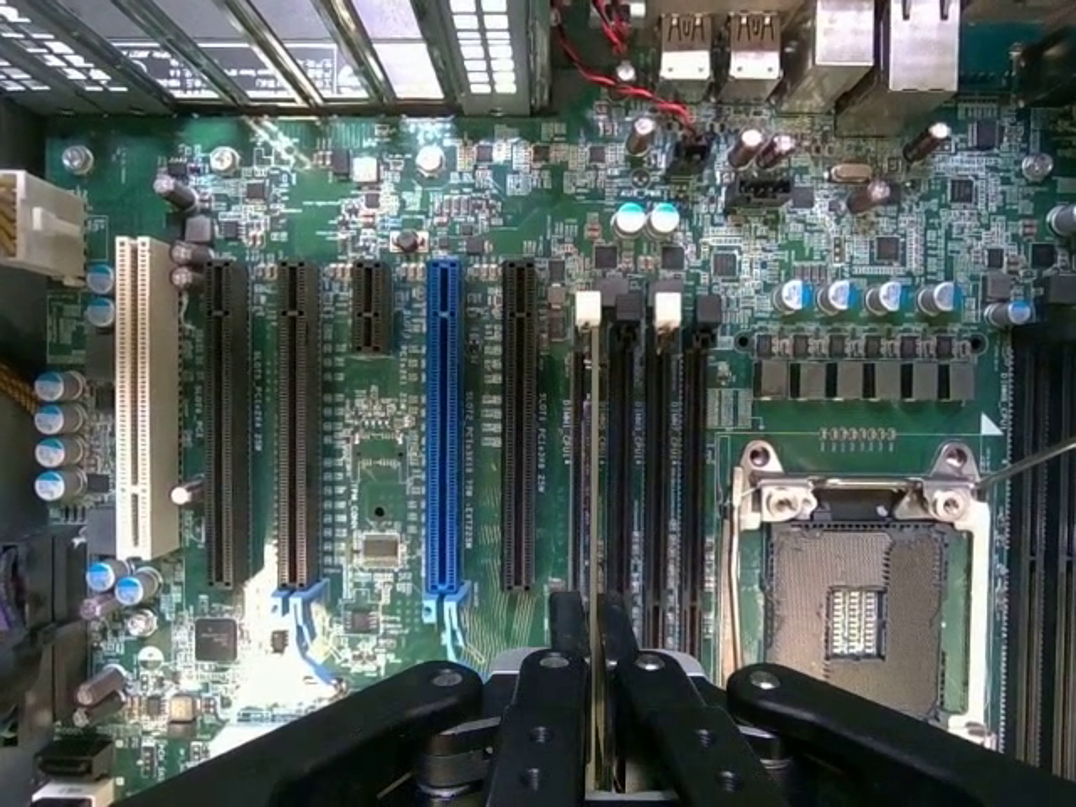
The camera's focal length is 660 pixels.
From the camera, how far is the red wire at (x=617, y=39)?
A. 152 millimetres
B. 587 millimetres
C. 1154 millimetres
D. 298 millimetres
A
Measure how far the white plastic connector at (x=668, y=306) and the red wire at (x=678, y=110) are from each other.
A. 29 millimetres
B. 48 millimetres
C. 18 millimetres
B
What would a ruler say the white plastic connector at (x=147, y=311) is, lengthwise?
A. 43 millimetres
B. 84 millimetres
B
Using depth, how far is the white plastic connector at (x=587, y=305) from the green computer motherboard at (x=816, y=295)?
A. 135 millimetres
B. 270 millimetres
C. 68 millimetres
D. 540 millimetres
C
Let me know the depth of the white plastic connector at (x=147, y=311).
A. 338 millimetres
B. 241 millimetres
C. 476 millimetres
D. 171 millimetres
D
